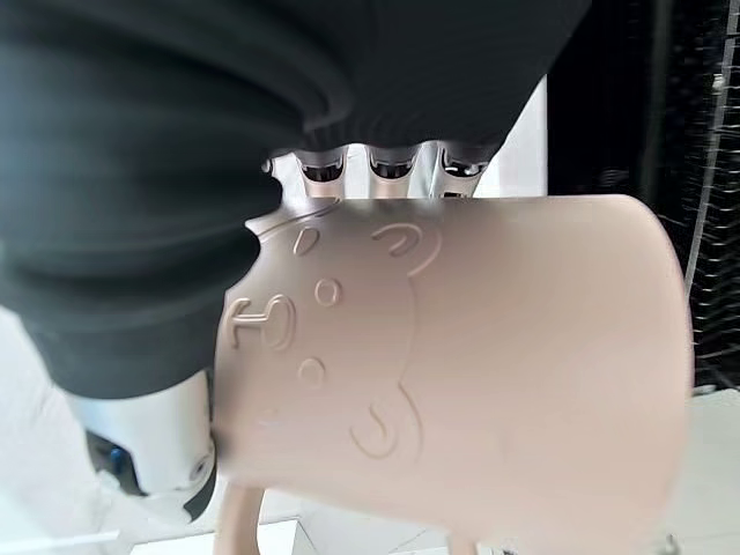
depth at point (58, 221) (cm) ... 5
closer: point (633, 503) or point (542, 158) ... point (633, 503)
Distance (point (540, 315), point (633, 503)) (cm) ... 4
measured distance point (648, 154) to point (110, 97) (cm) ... 43
